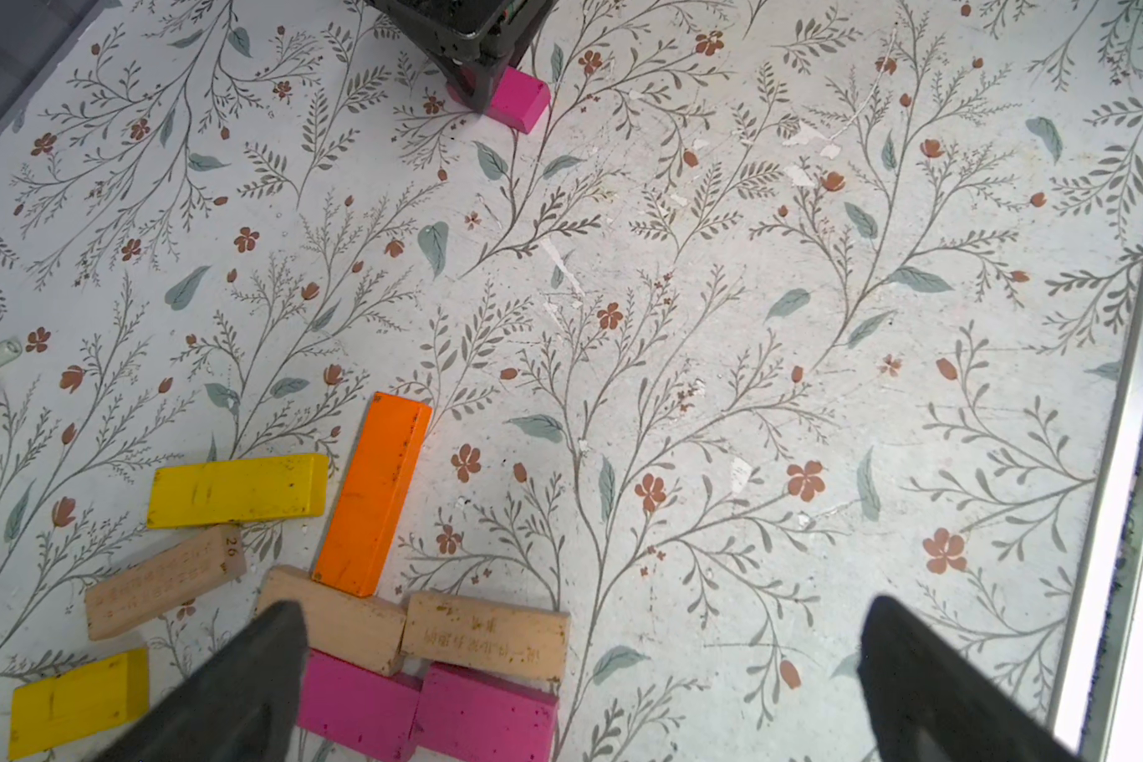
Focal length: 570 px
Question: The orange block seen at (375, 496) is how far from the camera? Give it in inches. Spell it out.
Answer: eleven inches

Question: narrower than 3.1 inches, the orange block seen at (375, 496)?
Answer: yes

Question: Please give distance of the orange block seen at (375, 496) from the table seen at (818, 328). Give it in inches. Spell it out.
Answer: nine inches

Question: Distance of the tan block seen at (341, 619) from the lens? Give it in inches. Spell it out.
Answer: ten inches

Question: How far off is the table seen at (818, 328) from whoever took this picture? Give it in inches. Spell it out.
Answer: eleven inches

